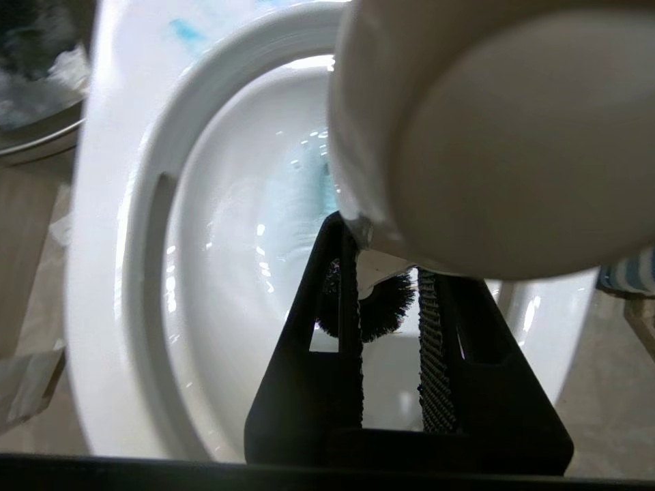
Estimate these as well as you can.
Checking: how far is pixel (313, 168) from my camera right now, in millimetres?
477

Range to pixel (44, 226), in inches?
29.3

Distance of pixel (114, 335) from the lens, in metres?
0.305

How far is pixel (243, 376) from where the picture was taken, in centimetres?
39.7

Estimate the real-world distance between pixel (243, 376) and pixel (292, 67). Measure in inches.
10.8

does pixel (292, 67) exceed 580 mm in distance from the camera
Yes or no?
No.

